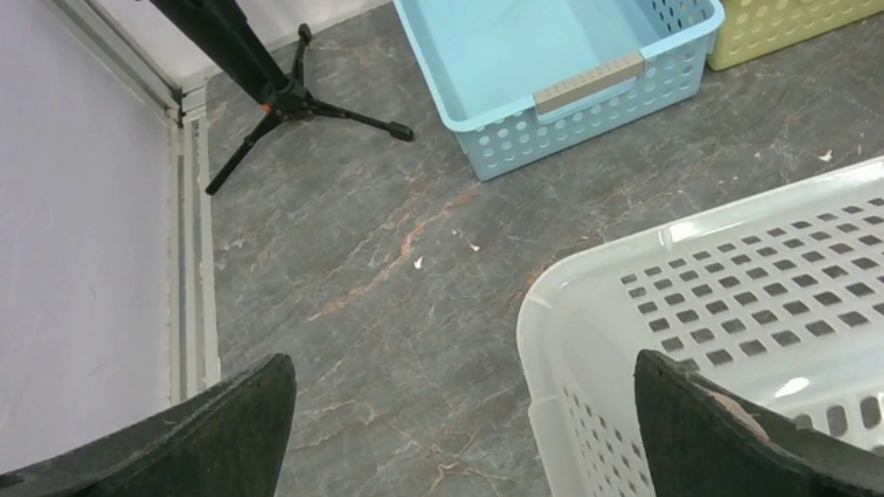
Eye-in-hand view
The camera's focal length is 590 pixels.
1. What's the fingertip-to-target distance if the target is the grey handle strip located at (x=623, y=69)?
Something like 12.8 in.
